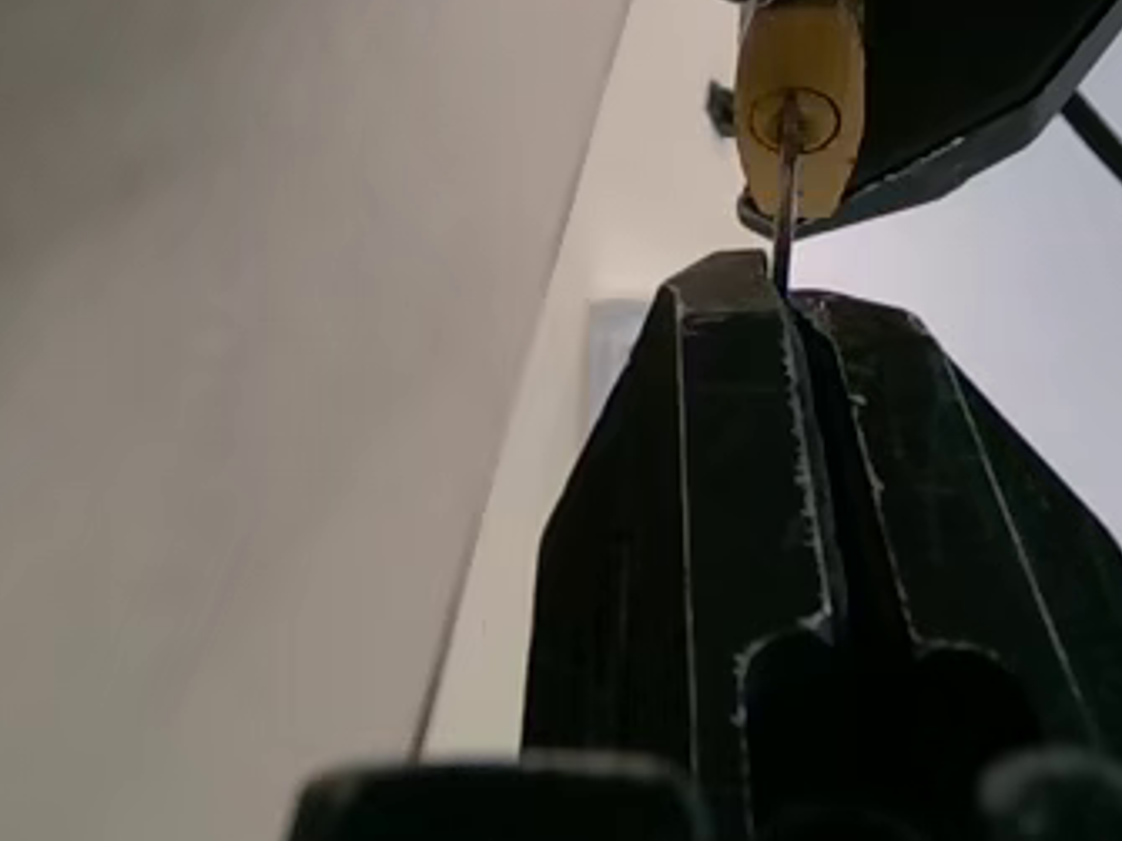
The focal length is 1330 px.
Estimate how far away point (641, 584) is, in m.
0.06
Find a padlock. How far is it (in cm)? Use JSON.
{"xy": [792, 108], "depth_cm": 10.3}
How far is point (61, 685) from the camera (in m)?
0.18
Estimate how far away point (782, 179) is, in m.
0.10
